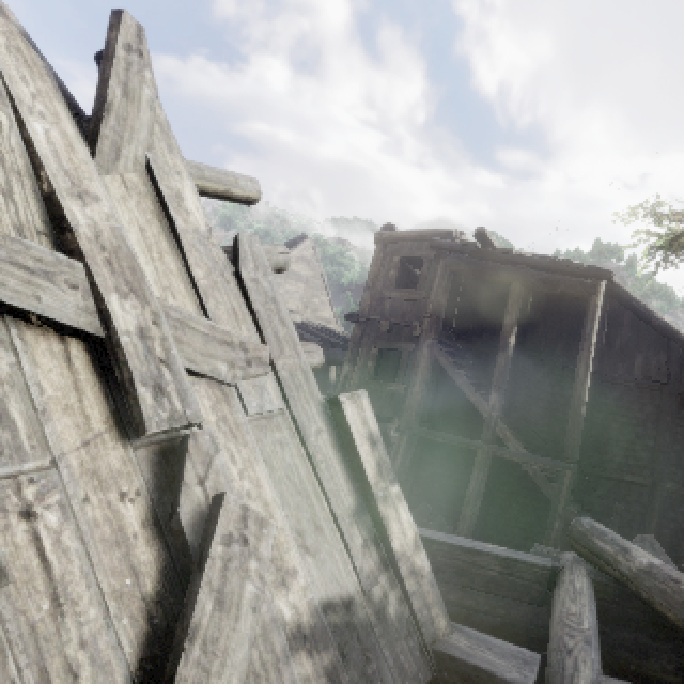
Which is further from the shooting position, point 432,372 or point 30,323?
point 432,372

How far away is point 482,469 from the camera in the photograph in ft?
60.9

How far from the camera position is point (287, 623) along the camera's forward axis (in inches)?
148

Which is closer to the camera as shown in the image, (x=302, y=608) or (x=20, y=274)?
(x=20, y=274)

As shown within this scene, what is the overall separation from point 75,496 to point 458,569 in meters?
4.85

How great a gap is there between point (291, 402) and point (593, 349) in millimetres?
15389

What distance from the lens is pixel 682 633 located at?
6.31 metres

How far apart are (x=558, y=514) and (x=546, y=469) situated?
5.86ft

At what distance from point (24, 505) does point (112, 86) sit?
99.2 inches

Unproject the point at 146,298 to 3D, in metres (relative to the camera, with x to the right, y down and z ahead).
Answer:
(-0.99, -0.23, 3.93)

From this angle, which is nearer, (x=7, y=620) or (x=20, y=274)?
(x=7, y=620)

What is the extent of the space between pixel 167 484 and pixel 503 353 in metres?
16.2

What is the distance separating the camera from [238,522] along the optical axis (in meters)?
3.59

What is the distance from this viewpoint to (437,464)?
21.3 m

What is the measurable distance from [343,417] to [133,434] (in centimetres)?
160

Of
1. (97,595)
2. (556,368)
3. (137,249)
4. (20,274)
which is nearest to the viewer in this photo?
(97,595)

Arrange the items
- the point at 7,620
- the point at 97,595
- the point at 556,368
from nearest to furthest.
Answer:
the point at 7,620
the point at 97,595
the point at 556,368

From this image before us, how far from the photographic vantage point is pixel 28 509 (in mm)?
3062

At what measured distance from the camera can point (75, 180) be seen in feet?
13.1

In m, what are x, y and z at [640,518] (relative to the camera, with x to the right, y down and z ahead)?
(8.79, 5.23, 18.88)

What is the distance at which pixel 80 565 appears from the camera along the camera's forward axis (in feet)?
10.2

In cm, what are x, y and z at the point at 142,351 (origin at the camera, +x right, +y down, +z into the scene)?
(-96, 5, 373)

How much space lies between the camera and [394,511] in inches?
192
